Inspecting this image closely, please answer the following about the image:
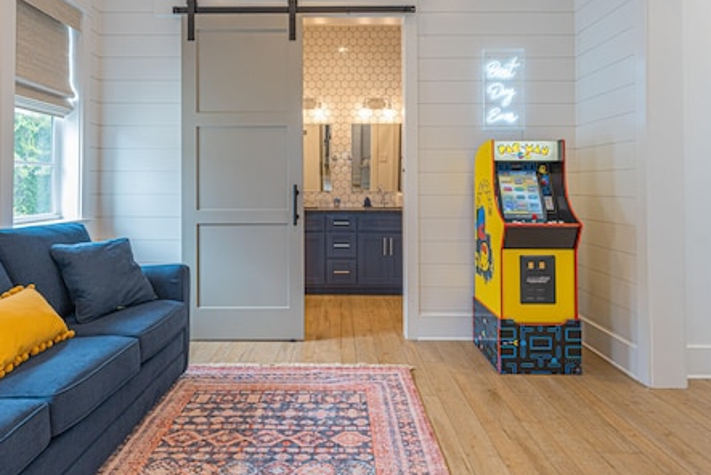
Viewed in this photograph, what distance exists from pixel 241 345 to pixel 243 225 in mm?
909

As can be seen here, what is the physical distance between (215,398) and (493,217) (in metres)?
2.04

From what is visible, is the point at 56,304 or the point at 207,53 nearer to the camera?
the point at 56,304

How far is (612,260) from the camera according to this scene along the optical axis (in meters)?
3.32

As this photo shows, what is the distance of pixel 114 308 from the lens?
2.52 m

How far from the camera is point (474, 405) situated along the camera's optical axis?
270 centimetres

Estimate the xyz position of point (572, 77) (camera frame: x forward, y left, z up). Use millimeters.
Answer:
(3734, -1660, 1240)

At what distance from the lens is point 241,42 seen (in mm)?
3530

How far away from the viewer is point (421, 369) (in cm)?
320

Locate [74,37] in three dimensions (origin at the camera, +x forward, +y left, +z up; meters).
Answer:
(3.22, 2.04, 1.45)

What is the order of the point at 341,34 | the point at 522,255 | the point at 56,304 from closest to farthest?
the point at 56,304 < the point at 522,255 < the point at 341,34

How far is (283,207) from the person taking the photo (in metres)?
3.66

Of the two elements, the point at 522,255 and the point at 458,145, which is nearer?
the point at 522,255

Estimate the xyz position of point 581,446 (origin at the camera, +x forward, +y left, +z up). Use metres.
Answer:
(2.30, -1.01, -0.94)

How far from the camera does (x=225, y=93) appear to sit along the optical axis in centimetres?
355

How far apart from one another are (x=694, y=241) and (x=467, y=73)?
1863 millimetres

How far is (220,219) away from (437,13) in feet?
7.61

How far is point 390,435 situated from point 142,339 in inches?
49.2

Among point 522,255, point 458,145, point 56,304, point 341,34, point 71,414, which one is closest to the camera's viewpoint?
point 71,414

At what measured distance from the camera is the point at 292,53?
3.55 metres

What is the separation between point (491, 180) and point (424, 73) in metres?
1.09

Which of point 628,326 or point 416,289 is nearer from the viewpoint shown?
point 628,326

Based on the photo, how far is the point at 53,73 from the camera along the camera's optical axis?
299 cm
